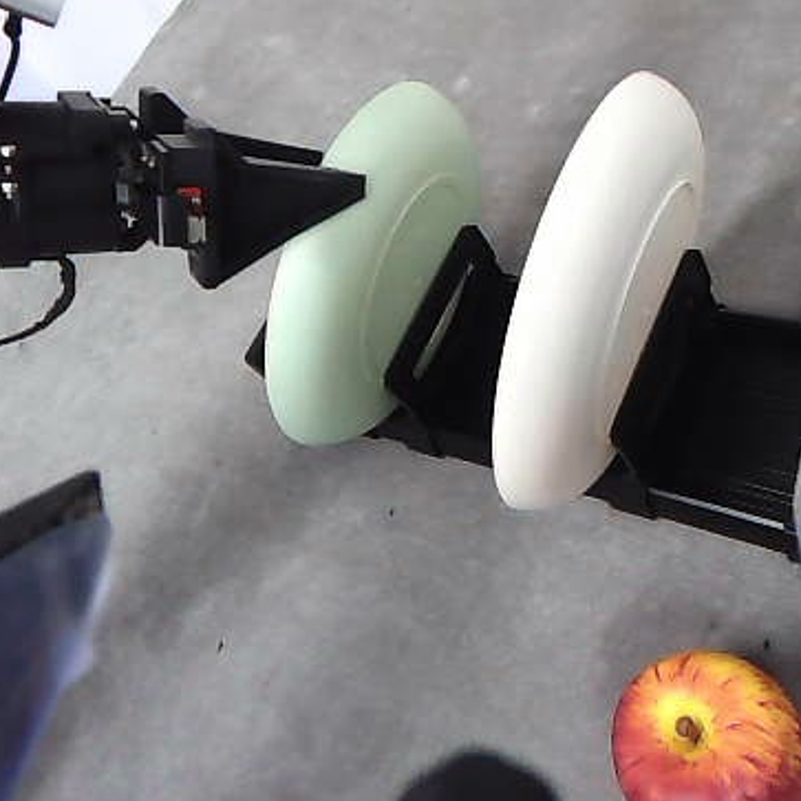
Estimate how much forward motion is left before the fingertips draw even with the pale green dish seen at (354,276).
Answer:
310 mm
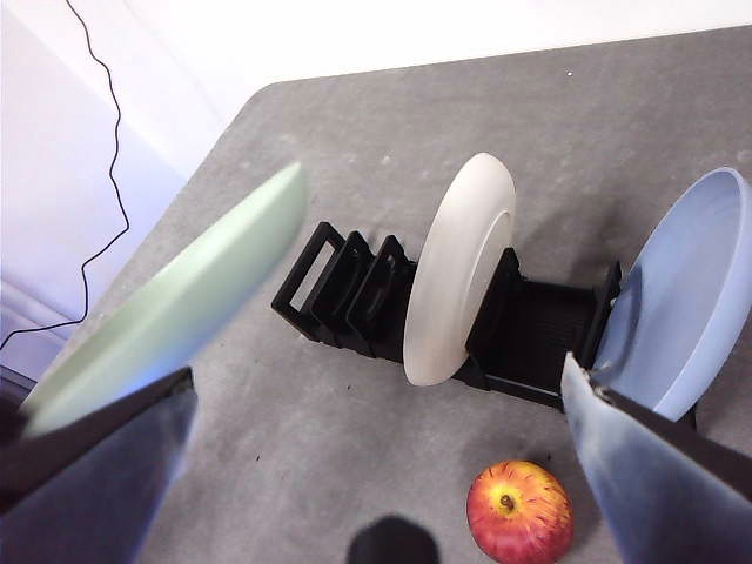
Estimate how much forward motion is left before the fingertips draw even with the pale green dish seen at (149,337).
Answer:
59 mm
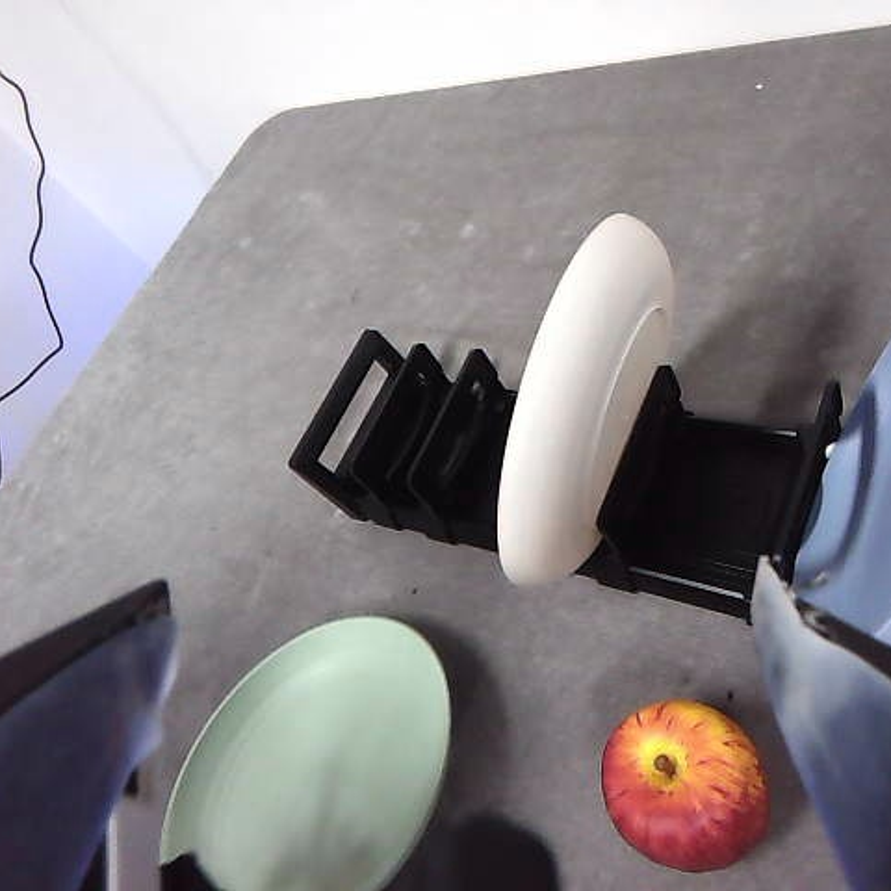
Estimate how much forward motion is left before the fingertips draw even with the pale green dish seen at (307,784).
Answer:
288 mm
